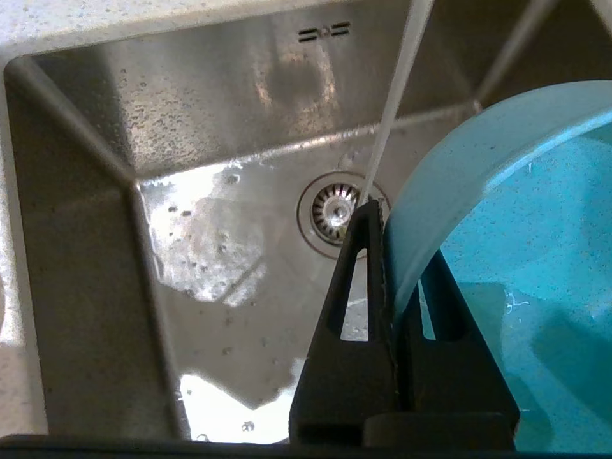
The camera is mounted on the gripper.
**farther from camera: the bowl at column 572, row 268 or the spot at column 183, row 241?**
spot at column 183, row 241

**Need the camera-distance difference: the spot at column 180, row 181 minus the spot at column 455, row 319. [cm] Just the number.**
41.9

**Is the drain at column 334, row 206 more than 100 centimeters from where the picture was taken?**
nope

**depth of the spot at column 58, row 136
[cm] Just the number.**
37.0

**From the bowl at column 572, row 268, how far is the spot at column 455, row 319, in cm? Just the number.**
9.3

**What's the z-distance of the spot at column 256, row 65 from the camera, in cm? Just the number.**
39.1

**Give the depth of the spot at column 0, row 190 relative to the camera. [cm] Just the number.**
27.9

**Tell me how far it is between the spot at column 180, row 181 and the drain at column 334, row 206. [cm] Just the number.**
18.6

